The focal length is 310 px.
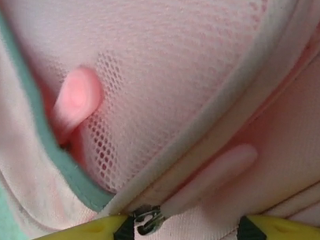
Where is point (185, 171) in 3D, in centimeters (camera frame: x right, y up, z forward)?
(0.7, -1.4, 8.5)

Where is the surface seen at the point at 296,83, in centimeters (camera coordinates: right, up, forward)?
(3.4, 0.9, 7.5)

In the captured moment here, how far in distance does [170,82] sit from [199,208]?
0.040 meters

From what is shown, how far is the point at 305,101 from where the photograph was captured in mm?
75

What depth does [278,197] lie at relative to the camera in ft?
0.269

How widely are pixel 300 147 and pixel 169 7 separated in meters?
0.050

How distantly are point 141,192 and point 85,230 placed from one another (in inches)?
0.67

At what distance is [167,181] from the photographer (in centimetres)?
8.7

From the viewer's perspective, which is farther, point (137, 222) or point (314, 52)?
point (137, 222)

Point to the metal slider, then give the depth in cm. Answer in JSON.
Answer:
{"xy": [145, 219], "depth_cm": 9.3}

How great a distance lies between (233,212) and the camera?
0.089 m

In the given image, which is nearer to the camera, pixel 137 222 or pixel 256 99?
pixel 256 99

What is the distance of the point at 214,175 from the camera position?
0.084m

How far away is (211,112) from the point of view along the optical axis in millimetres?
74

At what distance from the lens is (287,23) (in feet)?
0.207

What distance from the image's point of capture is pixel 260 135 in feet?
0.265
